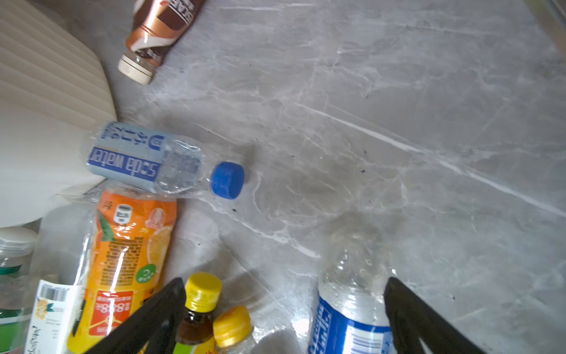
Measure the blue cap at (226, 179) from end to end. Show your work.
Real size ≈ 3.1 cm
Endpoints: (211, 176), (243, 184)
Size in pixels = √((243 − 211)² + (184 − 176)²) = 33 px
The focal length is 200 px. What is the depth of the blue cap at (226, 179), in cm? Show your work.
Distance from the camera = focal length × real size / size in pixels = 200 × 3.1 / 33 = 18.8 cm
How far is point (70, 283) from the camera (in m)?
0.243
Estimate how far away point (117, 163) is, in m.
0.183
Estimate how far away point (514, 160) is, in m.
0.172
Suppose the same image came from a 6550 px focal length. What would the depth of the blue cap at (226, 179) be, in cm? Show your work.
Distance from the camera = focal length × real size / size in pixels = 6550 × 3.1 / 33 = 615.3 cm
